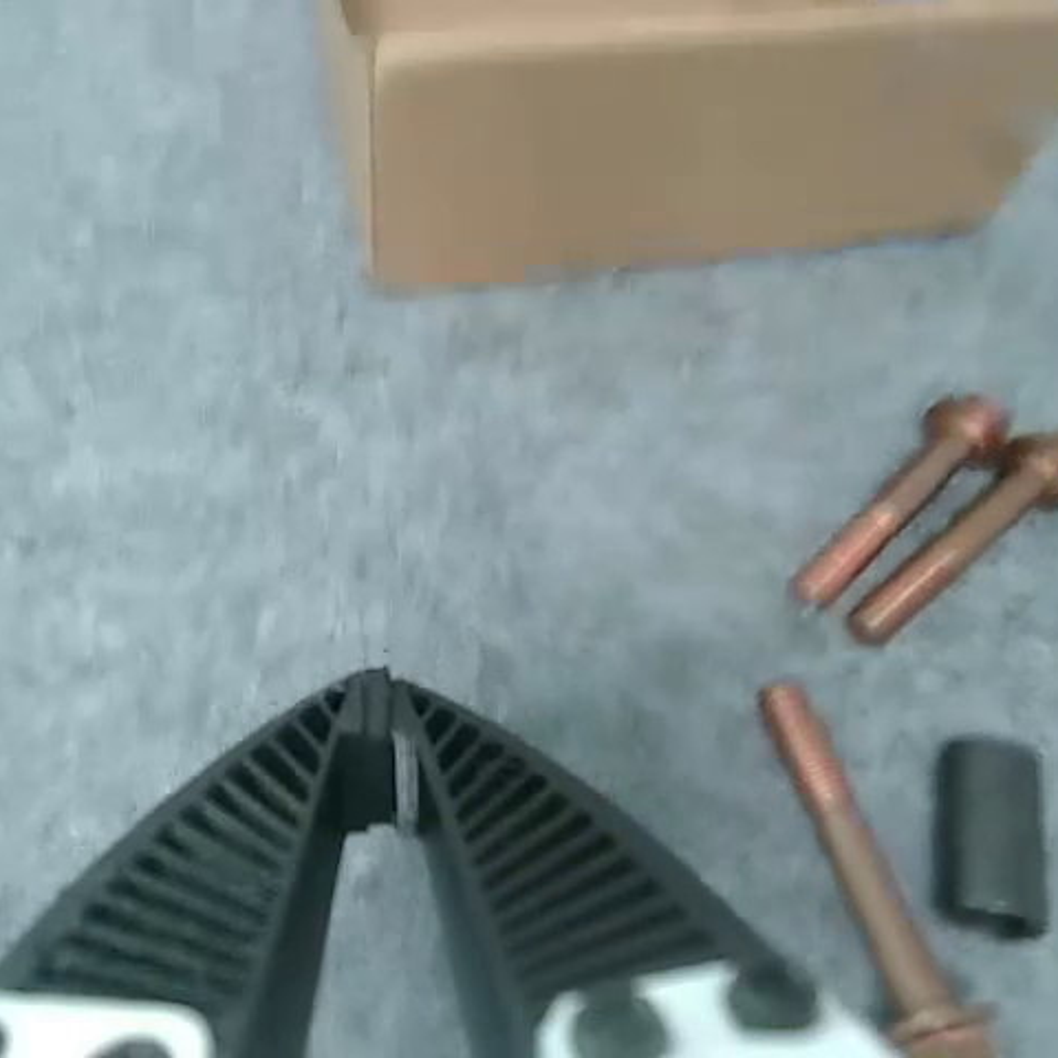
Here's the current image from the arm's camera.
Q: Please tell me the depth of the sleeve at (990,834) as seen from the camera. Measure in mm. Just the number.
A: 187
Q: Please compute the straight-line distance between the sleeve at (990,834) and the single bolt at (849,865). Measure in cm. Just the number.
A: 2.7
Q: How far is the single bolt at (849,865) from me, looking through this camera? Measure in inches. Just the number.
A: 7.4
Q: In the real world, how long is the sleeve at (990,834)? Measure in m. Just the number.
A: 0.037
